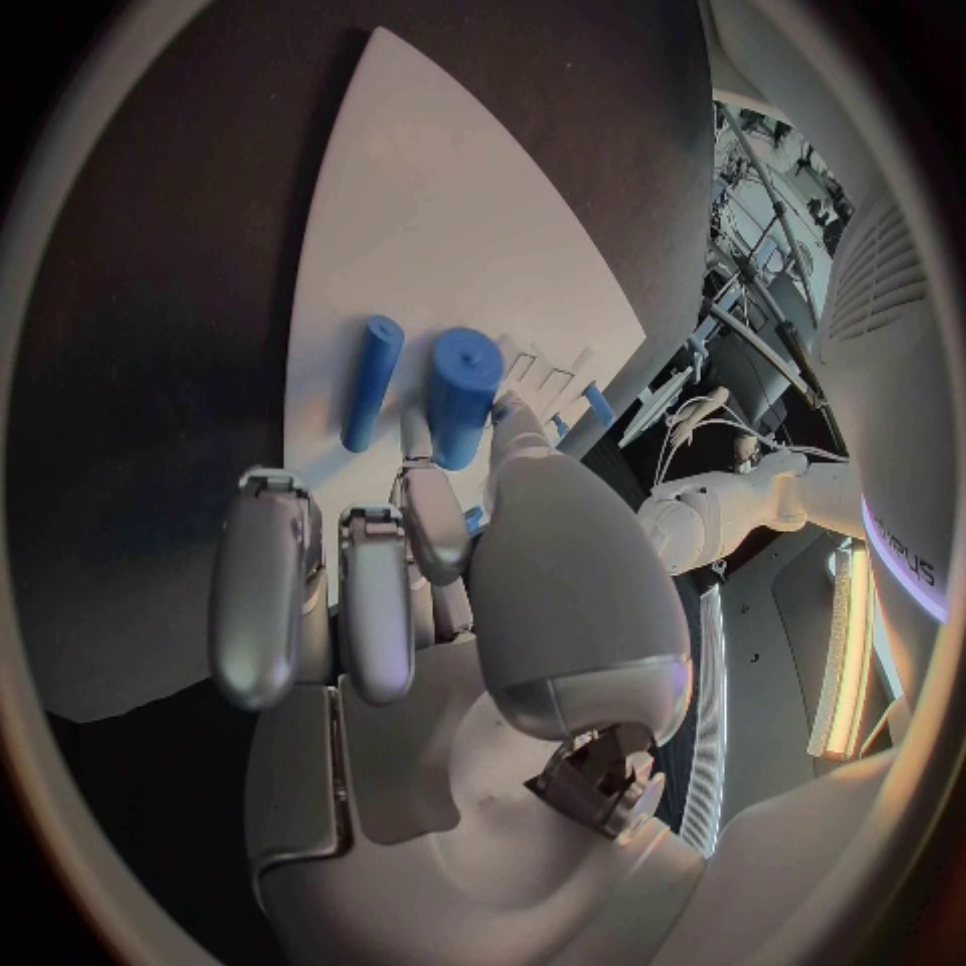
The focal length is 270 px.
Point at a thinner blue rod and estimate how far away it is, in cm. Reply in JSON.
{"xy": [371, 381], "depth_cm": 9.0}
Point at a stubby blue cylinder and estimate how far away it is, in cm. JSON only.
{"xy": [461, 393], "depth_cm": 10.9}
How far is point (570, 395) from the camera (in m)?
0.264
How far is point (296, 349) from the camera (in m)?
0.076
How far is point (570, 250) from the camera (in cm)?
11.7
